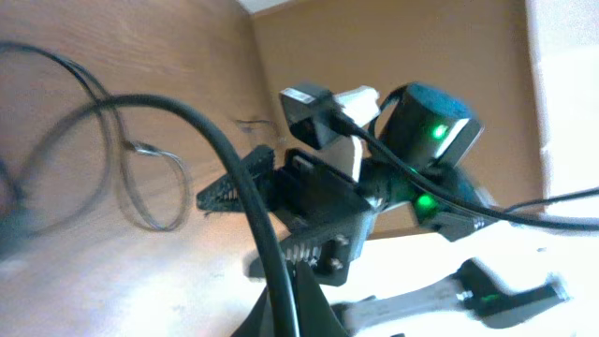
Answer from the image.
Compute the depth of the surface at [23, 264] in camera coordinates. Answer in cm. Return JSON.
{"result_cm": 20.3}
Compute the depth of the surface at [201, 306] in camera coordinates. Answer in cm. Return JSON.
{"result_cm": 39.1}
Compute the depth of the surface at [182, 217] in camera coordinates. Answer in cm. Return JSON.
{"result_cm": 38.9}
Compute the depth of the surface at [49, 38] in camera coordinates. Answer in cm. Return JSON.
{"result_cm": 25.4}
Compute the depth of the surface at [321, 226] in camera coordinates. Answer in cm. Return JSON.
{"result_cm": 19.8}
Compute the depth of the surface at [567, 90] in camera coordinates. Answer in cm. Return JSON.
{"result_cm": 84.7}
